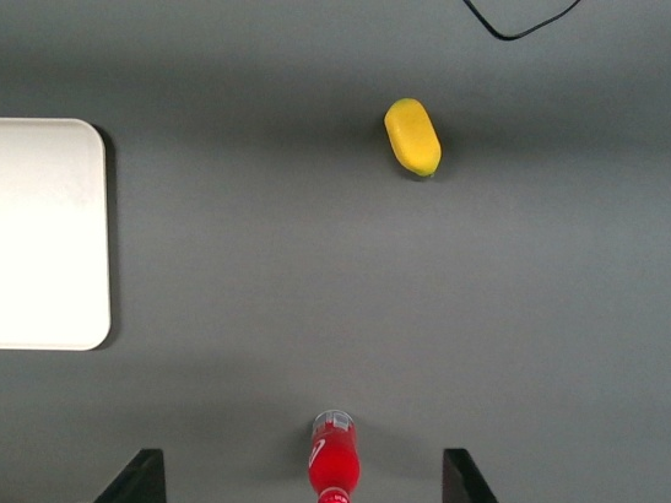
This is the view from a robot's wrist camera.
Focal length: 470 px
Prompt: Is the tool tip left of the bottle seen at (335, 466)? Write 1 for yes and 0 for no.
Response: 1

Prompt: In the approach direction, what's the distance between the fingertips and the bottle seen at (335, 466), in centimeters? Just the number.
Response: 27.3

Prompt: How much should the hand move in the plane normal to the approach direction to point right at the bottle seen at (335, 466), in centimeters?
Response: right: 1.5, down: 14.5

